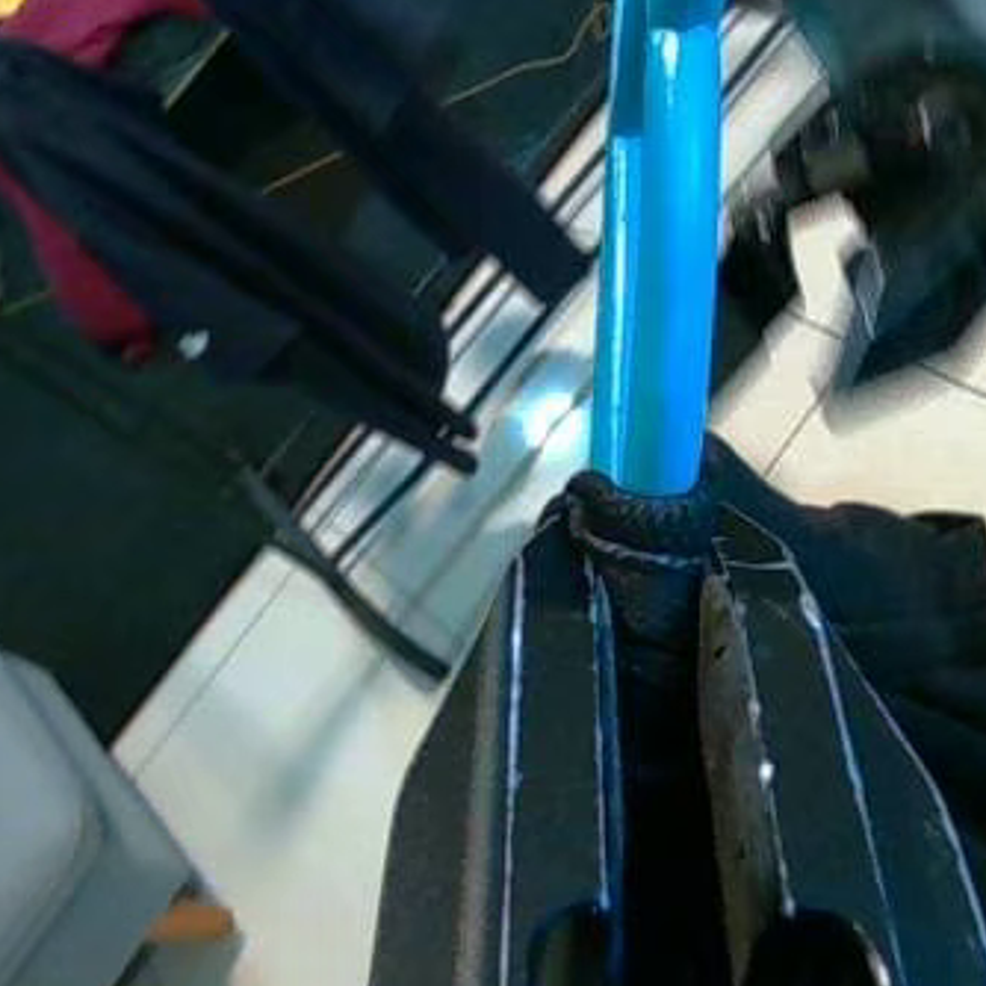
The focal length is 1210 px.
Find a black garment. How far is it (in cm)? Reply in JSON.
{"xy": [208, 255], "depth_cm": 108.8}
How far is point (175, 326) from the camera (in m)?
1.071
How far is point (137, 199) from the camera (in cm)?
104.3
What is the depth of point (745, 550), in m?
0.091
